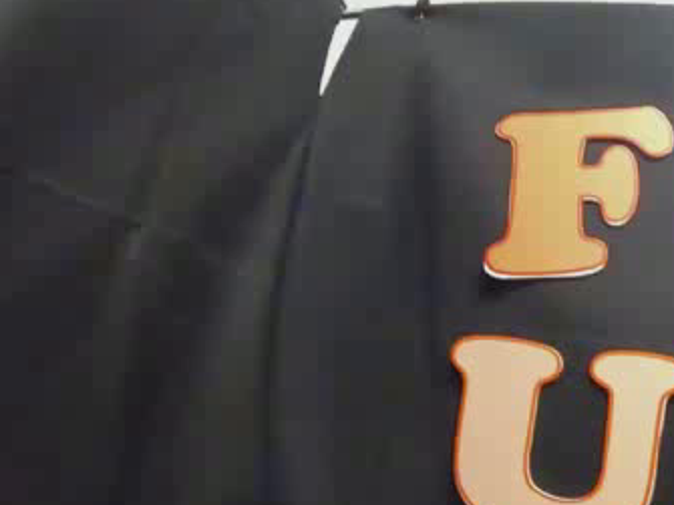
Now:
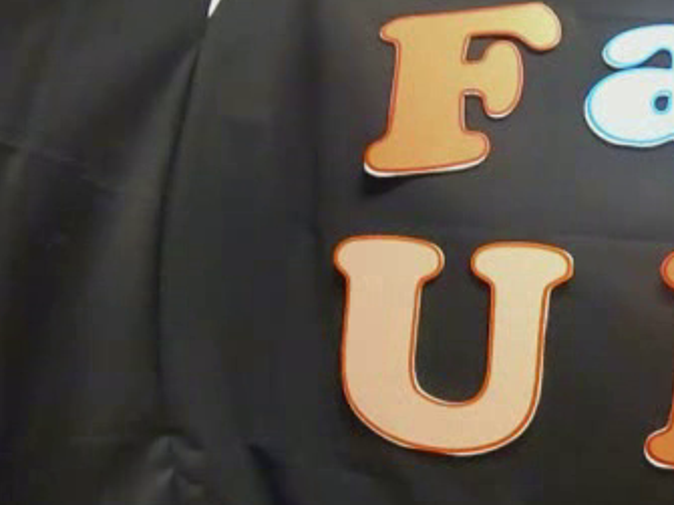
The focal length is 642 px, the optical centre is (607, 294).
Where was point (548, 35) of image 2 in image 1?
[662, 141]
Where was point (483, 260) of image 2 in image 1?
[602, 366]
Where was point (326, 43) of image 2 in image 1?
[439, 132]
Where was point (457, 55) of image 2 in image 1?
[574, 158]
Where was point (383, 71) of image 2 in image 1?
[500, 169]
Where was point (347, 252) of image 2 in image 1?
[464, 350]
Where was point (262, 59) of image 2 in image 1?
[375, 144]
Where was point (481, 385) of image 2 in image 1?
[595, 483]
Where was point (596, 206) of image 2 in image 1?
out of view
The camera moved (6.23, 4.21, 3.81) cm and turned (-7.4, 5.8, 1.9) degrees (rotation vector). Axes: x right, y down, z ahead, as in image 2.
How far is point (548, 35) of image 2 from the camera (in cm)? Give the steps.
Same point in image 1: (662, 141)
Lens distortion: too large to triangulate
Estimated depth ≈ 80.4 cm
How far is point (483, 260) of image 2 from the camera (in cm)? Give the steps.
Same point in image 1: (602, 366)
Lens distortion: too large to triangulate
Estimated depth ≈ 75.8 cm
